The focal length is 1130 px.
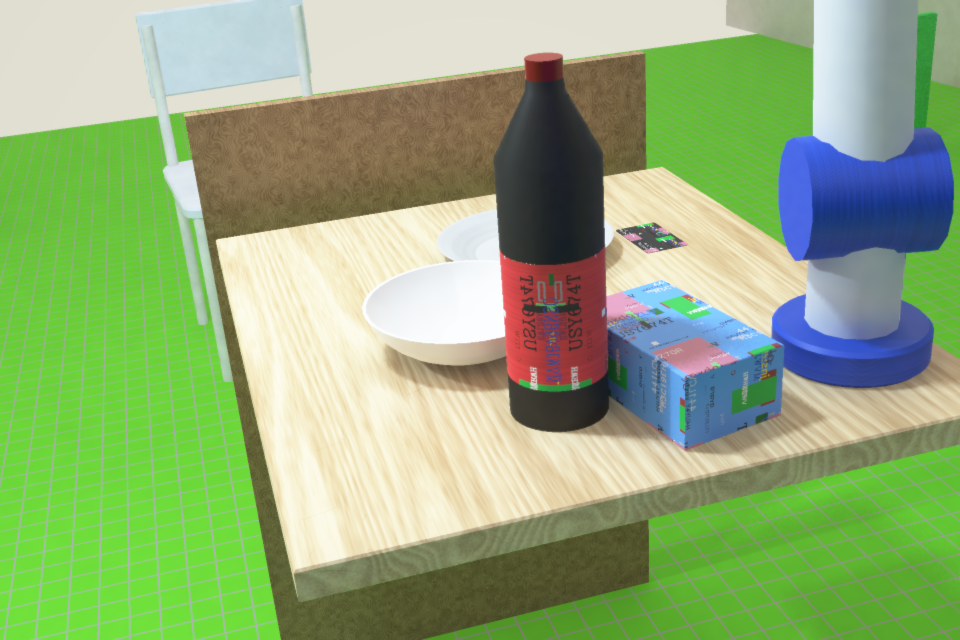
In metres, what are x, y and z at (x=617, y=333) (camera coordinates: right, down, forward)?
(0.119, 0.012, 0.977)

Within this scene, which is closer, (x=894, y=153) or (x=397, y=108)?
(x=894, y=153)

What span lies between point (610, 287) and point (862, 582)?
40.60 inches

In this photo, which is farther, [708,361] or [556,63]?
[708,361]

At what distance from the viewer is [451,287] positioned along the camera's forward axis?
1195 millimetres

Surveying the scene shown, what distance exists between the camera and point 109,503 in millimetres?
2362

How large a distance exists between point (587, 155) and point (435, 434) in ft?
0.91

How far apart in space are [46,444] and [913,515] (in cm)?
187.9

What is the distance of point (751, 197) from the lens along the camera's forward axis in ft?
12.35

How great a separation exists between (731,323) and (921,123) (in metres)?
3.52

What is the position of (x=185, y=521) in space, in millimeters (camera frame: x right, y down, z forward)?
(-595, 407, 2283)

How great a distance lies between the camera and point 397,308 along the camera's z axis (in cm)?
116.1

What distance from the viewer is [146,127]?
5.15 m

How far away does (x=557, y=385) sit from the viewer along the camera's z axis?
3.106 ft

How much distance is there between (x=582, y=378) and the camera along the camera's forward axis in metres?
0.95

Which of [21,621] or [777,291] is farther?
[21,621]

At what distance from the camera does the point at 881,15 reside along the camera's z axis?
2.988 feet
